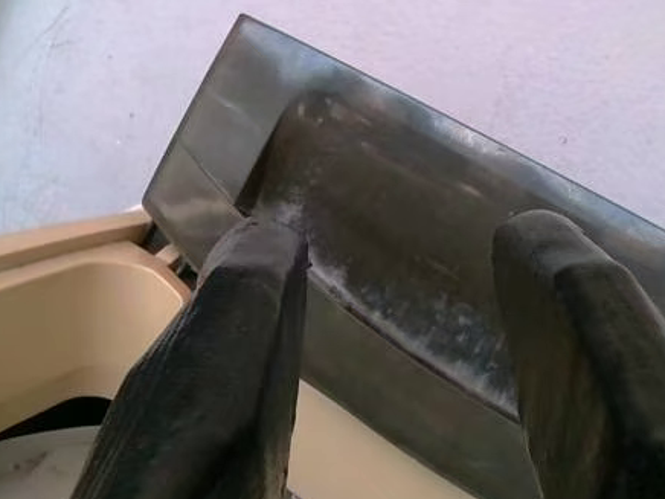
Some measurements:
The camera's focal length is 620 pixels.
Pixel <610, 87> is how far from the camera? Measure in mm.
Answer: ~468 mm
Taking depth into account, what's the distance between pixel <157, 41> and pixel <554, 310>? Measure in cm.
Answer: ~56.2 cm
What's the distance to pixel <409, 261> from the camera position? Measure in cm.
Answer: ~32.6 cm
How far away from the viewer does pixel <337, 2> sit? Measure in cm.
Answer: ~51.8 cm
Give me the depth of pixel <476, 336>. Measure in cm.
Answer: ~31.6 cm
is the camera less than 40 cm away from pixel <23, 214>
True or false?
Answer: false
